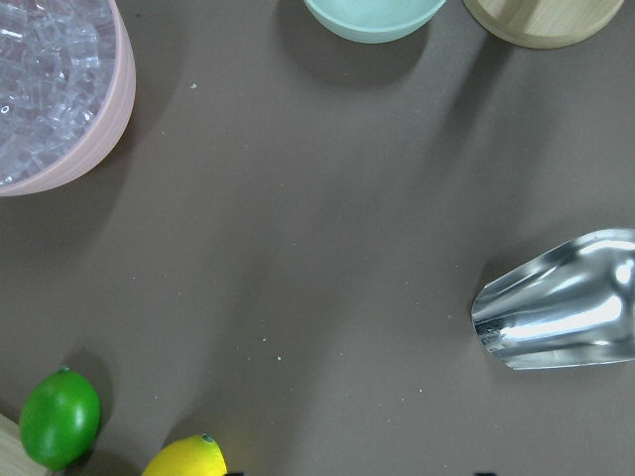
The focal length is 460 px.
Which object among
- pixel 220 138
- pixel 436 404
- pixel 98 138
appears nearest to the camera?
pixel 98 138

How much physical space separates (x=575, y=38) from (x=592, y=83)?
1.62 inches

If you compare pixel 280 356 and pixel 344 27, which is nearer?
pixel 344 27

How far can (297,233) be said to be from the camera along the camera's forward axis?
0.388m

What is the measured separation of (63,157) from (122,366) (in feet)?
0.586

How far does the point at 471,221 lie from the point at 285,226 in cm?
15.6

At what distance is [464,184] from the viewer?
1.264ft

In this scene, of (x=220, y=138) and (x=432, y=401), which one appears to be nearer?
(x=432, y=401)

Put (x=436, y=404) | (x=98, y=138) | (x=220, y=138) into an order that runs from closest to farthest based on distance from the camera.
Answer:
(x=98, y=138) < (x=436, y=404) < (x=220, y=138)

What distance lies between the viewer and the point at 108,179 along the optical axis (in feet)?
1.312

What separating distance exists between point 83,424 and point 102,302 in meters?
0.096

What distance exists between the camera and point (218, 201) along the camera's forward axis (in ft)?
1.291

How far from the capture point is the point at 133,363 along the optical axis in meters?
0.384

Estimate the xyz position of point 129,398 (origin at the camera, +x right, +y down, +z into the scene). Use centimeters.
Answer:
(-15.8, 13.5, 38.2)

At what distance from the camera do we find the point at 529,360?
357mm

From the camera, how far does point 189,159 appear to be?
0.398 meters

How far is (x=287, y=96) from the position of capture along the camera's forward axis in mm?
400

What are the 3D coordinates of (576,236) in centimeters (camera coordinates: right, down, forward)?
(21.2, 0.0, 37.7)

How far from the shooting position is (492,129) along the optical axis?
389mm

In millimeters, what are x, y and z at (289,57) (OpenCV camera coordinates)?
(-26, -158, 404)

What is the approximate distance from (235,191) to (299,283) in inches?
3.76

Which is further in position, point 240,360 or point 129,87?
point 240,360

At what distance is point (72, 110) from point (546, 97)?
1.248ft
